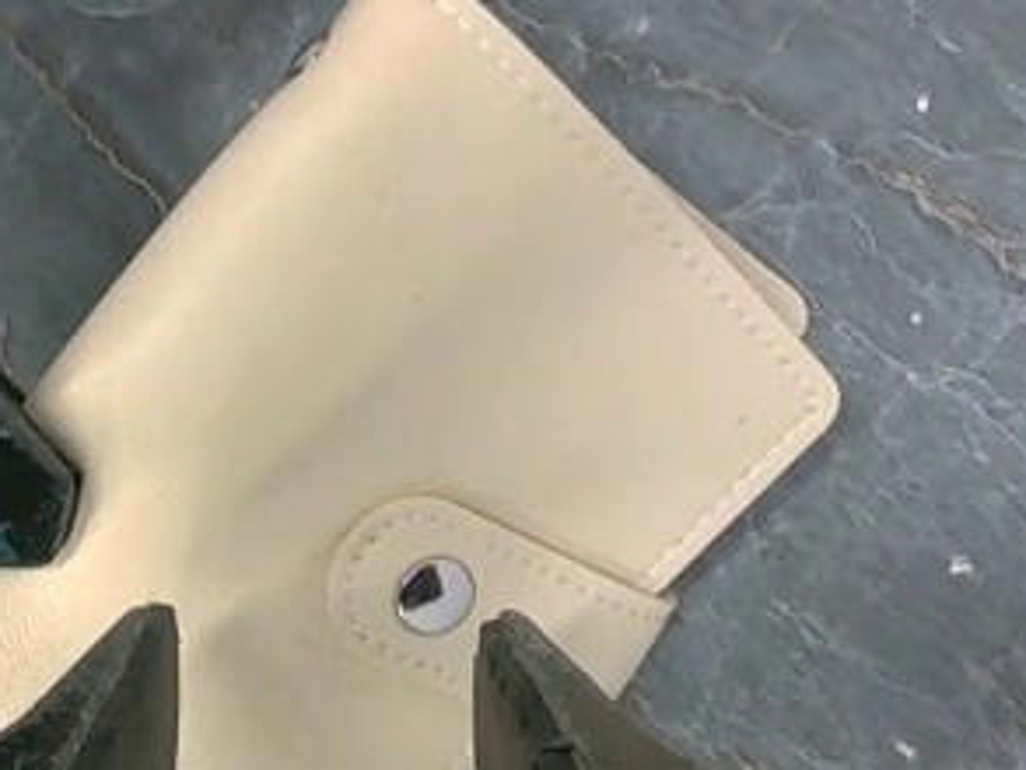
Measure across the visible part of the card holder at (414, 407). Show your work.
Actual span: about 8.0 cm
Edges: (109, 294), (606, 687)
Span in pixels = sqrt((606 - 109)^2 + (687 - 294)^2) = 634 px
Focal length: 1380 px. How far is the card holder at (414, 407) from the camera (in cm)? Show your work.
Distance from the camera = focal length * actual span / span in pixels = 1380 * 8.0 / 634 = 17.4 cm
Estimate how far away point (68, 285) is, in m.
0.200
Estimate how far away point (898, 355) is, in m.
0.186
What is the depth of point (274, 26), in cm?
19.7
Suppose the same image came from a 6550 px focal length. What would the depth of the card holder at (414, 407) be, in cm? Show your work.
Distance from the camera = focal length * actual span / span in pixels = 6550 * 8.0 / 634 = 82.6 cm
